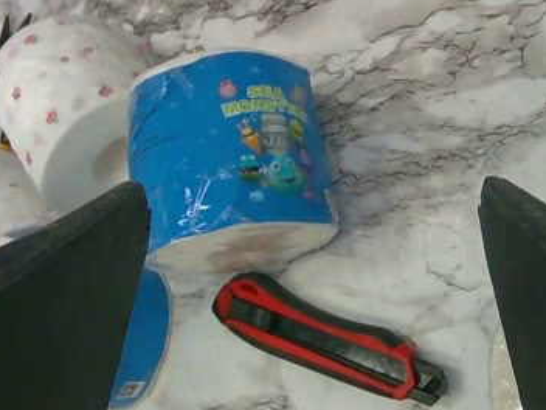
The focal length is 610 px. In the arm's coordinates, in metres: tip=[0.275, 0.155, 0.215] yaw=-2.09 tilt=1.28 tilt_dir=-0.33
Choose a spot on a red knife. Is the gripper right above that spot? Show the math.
Red knife: pixel (365, 356)
Where the gripper would land: (532, 270)
Offset right in the picture: about -0.092 m
Offset up in the picture: about -0.041 m
Picture right, in the arm's axes = (cos(yaw), sin(yaw)) = (cos(-2.09), sin(-2.09)) = (-0.496, -0.868)
Picture up, in the arm's axes = (-sin(yaw), cos(yaw)) = (0.868, -0.496)
Move = offset right * picture right + offset up * picture up = -0.092 * (-0.496, -0.868) + (-0.041) * (0.868, -0.496) = (0.010, 0.100) m
Target = tip + move = (0.275, 0.155) + (0.010, 0.100) = (0.285, 0.255) m
Distance to move = sqrt(0.010^2 + 0.100^2) = 0.100 m
Lined up (within 0.02 m)? 0.100 >= 0.02, so no
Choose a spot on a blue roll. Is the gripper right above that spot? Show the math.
Blue roll: pixel (227, 149)
Where the gripper would land: (532, 270)
Offset right in the picture: about -0.119 m
Offset up in the picture: about 0.057 m
Picture right, in the arm's axes = (cos(yaw), sin(yaw)) = (cos(-2.09), sin(-2.09)) = (-0.496, -0.868)
Picture up, in the arm's axes = (-sin(yaw), cos(yaw)) = (0.868, -0.496)
Move = offset right * picture right + offset up * picture up = -0.119 * (-0.496, -0.868) + 0.057 * (0.868, -0.496) = (0.108, 0.075) m
Target = tip + move = (0.275, 0.155) + (0.108, 0.075) = (0.383, 0.230) m
Distance to move = sqrt(0.108^2 + 0.075^2) = 0.131 m
Lined up (within 0.02 m)? 0.131 >= 0.02, so no
